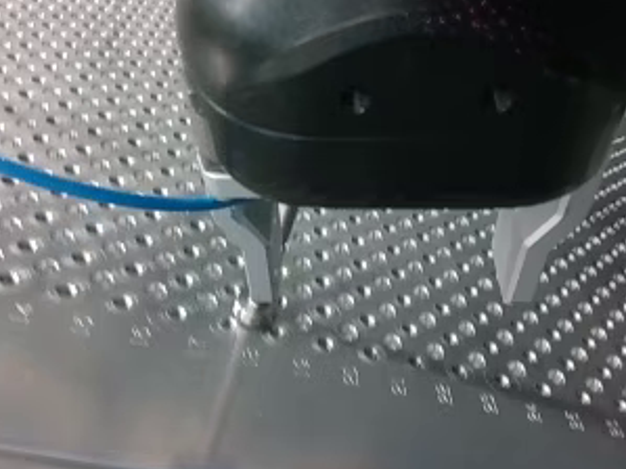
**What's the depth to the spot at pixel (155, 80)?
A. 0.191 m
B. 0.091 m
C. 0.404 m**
C.

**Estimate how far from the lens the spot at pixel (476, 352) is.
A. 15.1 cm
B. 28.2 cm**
B.

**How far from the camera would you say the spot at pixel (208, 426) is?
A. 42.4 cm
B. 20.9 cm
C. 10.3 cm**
B.

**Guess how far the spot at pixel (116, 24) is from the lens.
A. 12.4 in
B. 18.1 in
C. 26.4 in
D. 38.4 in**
B.

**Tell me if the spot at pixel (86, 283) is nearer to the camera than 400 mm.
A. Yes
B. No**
A.

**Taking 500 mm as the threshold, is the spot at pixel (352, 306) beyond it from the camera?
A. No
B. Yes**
A.

